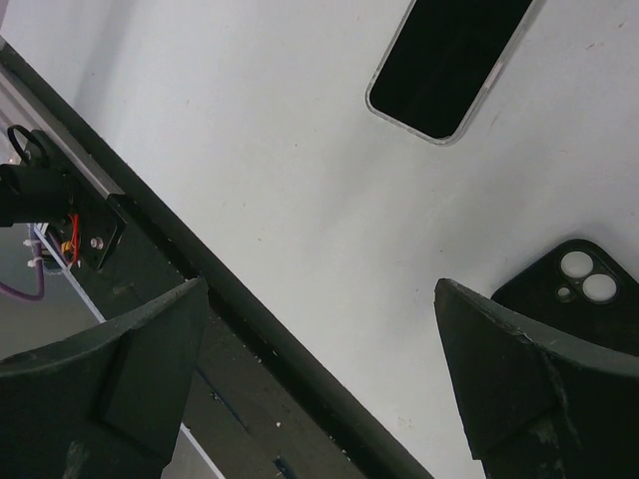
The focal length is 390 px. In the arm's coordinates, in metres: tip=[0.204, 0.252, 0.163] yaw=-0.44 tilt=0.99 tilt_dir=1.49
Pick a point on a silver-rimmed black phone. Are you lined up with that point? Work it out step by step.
Silver-rimmed black phone: pixel (449, 65)
Where the gripper would land if lowered vertically: (419, 266)
Error right in the picture ≈ 0.026 m
Error up in the picture ≈ 0.134 m
Picture right, in the arm's axes = (cos(yaw), sin(yaw)) = (cos(-0.44), sin(-0.44)) = (0.905, -0.426)
Picture up, in the arm's axes = (-sin(yaw), cos(yaw)) = (0.426, 0.905)
Move = error right · picture right + error up · picture up = 0.026 · (0.905, -0.426) + 0.134 · (0.426, 0.905) = (0.081, 0.110) m
New position = tip + move = (0.204, 0.252) + (0.081, 0.110) = (0.285, 0.362) m
Distance to move = √(0.081² + 0.110²) = 0.137 m
Lined up (within 0.02 m)? 0.137 ≥ 0.02, so no
